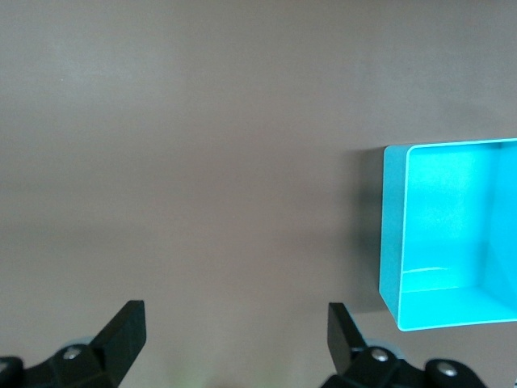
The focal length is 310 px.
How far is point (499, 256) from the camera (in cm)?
59.6
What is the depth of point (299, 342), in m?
0.653
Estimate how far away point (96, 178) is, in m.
0.549
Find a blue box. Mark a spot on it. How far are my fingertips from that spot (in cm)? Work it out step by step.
Where the fingertips would meet: at (239, 309), depth ≈ 16.4 cm
Blue box: at (449, 238), depth ≈ 61.0 cm
Ahead = object depth - fingertip depth = 61.0 - 16.4 = 44.6 cm
Right of the fingertips ≈ 38.3 cm
Down from the fingertips ≈ 2.6 cm
Straight-line distance = sqrt(ahead^2 + right^2 + down^2) = sqrt(44.6^2 + 38.3^2 + 2.6^2) = 58.8 cm
